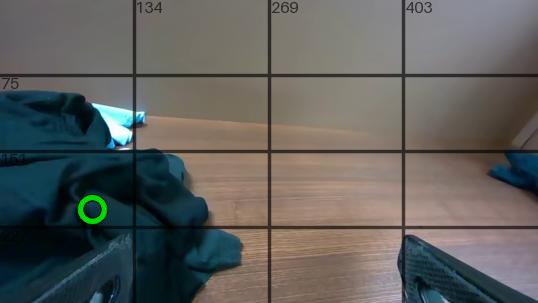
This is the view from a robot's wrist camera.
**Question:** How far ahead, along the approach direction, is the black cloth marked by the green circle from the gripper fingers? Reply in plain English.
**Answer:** 8.8 centimeters more.

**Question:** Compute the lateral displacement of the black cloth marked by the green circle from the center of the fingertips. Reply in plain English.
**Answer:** Maybe 12.9 centimeters to the left.

